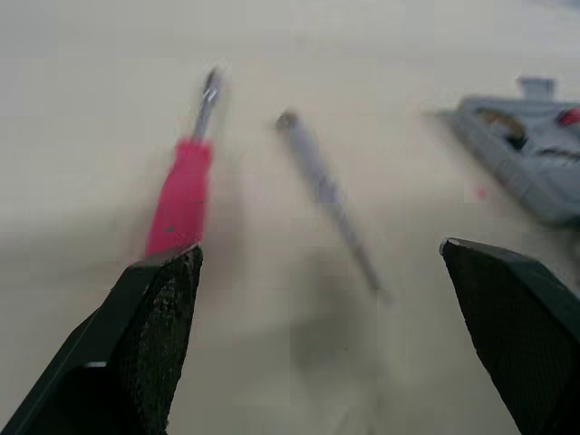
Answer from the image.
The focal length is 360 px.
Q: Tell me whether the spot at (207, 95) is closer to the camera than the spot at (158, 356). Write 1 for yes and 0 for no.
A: 0
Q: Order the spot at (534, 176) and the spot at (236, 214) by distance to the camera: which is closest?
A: spot at (236, 214)
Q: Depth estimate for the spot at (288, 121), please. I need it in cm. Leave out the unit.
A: 19.1
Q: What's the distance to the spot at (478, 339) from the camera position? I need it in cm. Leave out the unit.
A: 8.6
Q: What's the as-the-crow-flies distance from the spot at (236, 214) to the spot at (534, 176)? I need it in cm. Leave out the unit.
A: 17.6
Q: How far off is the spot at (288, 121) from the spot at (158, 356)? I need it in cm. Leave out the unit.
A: 14.7
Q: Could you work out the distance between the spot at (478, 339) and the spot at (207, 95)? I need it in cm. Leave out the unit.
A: 16.6
